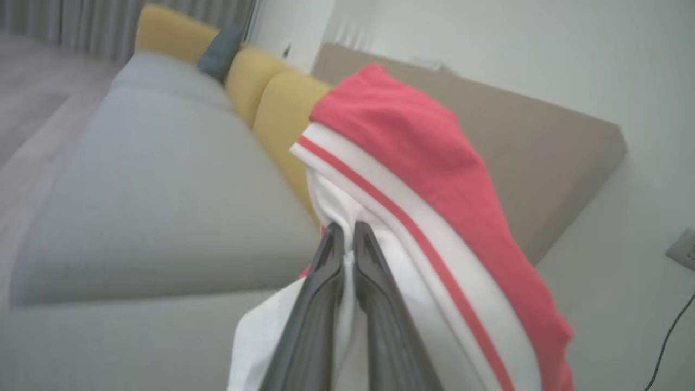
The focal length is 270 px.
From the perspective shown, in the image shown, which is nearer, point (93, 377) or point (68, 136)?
point (93, 377)

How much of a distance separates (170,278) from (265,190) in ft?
1.172

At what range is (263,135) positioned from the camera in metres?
1.288

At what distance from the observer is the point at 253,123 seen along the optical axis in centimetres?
145.1

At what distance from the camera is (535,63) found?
94.0 cm

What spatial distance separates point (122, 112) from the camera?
802mm

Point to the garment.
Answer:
[412,151]

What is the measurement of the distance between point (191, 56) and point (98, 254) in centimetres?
231.2

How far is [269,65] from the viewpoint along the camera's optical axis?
1.472 m

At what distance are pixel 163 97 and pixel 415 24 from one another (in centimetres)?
129.1

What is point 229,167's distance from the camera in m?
0.775

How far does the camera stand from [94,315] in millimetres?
289

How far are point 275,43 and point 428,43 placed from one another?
147.0cm

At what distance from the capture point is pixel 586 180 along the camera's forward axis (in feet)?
2.036

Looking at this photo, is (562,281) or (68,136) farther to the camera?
(68,136)

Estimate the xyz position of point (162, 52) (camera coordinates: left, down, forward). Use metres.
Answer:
(1.471, -1.227, 2.036)

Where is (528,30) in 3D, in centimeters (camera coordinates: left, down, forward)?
(-68.3, -66.9, 97.0)

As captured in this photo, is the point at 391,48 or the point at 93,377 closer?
the point at 93,377
